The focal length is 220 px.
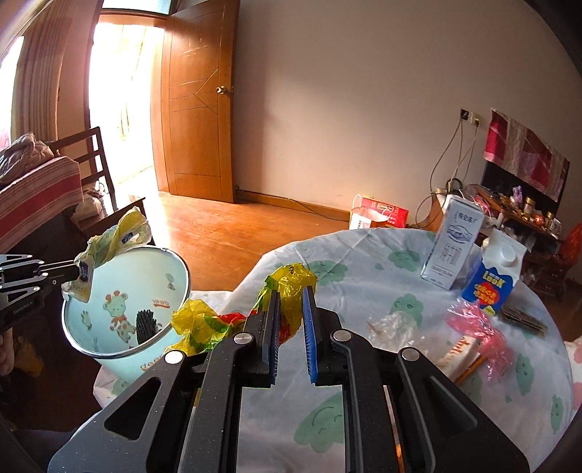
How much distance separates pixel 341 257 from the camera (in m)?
0.323

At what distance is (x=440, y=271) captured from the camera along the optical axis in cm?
27.5

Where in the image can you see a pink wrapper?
(477, 327)

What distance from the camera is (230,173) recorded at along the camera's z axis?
1769mm

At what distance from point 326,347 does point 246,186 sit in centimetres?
195.6

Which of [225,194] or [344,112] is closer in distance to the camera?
[344,112]

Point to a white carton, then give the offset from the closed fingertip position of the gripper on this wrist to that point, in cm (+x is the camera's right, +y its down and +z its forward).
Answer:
(455, 247), offset (23.3, -2.5, 12.1)

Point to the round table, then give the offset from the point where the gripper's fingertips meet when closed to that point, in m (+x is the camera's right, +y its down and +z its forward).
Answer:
(272,418), offset (-0.013, 0.107, 0.008)

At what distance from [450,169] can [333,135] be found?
898 mm

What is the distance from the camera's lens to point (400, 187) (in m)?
1.477

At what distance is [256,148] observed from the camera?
5.629 ft

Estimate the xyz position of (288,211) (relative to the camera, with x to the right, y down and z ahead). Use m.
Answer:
(0.003, -0.221, 1.822)

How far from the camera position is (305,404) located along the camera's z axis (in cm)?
15.2

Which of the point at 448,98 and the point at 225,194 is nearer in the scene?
the point at 448,98

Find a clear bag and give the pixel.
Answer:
(393, 323)

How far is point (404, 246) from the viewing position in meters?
0.358

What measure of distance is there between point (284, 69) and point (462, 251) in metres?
1.679

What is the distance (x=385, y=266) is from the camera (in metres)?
0.314

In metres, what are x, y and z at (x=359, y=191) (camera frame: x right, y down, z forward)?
(0.543, -0.359, 1.610)

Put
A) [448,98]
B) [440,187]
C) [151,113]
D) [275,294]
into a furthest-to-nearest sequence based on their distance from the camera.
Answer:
[151,113] → [440,187] → [448,98] → [275,294]

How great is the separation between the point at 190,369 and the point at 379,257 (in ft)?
1.041

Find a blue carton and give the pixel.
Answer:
(494, 272)
